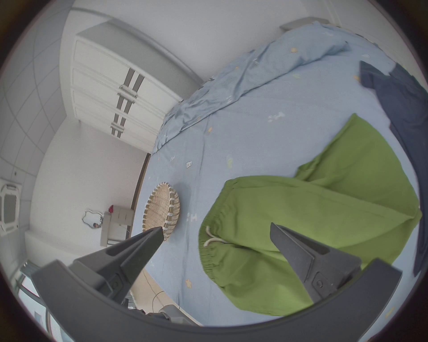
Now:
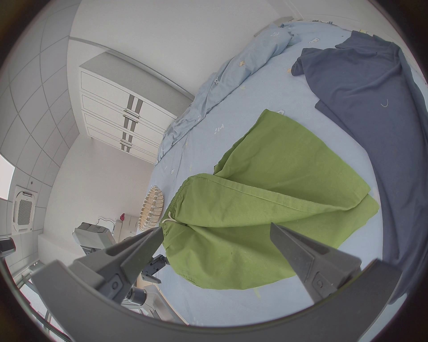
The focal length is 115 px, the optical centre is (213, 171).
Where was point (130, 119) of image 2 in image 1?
[125, 99]
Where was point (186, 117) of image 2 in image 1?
[207, 98]
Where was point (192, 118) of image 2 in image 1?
[216, 99]
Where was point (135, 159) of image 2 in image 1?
[126, 145]
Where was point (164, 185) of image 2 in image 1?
[175, 181]
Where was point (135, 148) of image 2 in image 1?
[127, 132]
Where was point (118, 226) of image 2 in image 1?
[106, 219]
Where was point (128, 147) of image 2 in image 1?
[120, 131]
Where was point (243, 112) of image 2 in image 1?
[312, 105]
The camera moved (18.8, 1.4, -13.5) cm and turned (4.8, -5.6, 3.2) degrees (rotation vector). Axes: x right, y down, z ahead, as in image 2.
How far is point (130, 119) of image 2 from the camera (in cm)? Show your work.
Same point in image 1: (125, 99)
Lens distortion: too large to triangulate
Estimated depth: about 132.4 cm
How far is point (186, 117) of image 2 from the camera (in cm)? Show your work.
Same point in image 1: (207, 98)
Lens distortion: too large to triangulate
Estimated depth: about 73.3 cm
